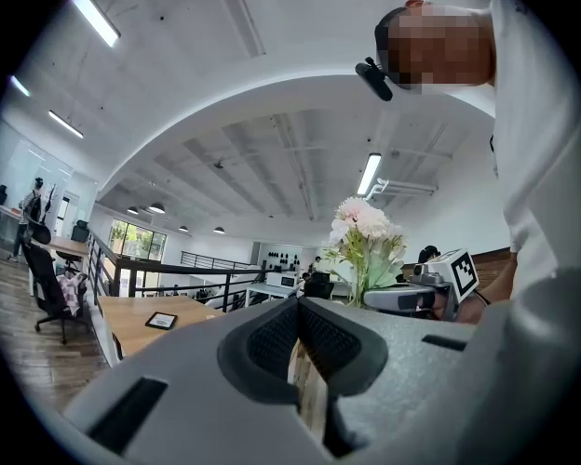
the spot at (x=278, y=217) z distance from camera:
6.55 meters
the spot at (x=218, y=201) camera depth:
5.83 meters
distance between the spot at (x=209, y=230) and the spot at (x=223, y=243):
1.18 meters
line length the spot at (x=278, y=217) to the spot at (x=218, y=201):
2.86 meters
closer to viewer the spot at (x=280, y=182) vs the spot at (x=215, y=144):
the spot at (x=215, y=144)
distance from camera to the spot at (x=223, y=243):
6.48 meters
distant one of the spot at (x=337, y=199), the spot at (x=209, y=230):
the spot at (x=209, y=230)
